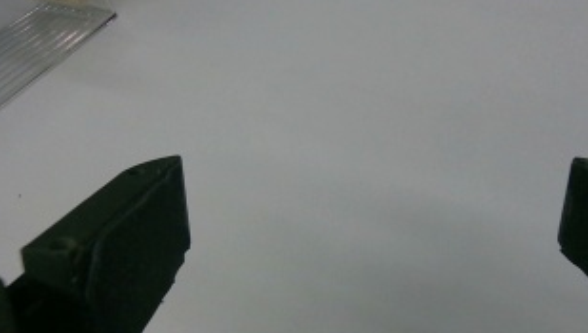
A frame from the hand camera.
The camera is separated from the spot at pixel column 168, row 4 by 360 mm.
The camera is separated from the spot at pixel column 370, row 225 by 198 mm.
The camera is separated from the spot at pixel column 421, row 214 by 195 mm.
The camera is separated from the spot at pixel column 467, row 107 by 227 mm.
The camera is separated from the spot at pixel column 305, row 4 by 320 mm.
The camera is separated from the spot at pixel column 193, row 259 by 208 mm.
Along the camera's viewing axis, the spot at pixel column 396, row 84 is 249 mm out.
